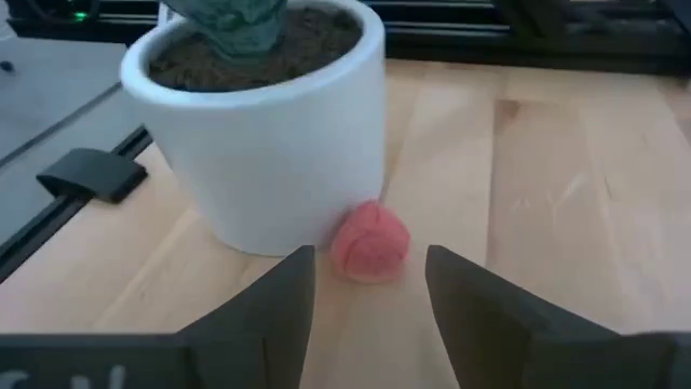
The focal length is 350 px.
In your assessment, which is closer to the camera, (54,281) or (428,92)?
(54,281)

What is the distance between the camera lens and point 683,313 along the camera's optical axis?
0.367 ft

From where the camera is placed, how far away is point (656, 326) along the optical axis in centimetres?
11.0

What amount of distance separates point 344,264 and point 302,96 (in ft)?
0.208

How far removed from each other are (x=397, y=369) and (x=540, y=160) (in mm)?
119

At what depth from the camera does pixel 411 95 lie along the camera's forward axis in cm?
21.4

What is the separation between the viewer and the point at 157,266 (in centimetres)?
14.5

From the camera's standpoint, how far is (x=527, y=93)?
0.668 feet

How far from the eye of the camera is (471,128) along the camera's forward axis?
0.187 m

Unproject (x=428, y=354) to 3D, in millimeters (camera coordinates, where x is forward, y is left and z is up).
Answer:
(111, -27, -51)

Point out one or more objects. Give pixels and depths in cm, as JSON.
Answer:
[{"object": "smooth white pot", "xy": [271, 130], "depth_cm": 10.2}]

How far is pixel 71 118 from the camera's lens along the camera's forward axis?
0.240m

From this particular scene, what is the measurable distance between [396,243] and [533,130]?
10.8 cm

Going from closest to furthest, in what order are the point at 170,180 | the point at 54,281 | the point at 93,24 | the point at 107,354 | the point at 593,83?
the point at 107,354, the point at 54,281, the point at 170,180, the point at 593,83, the point at 93,24

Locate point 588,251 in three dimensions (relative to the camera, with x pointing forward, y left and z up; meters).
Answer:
(0.130, -0.093, -0.021)

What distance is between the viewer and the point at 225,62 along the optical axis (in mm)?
114

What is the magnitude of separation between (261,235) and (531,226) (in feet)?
0.355

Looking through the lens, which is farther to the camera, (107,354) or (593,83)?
(593,83)
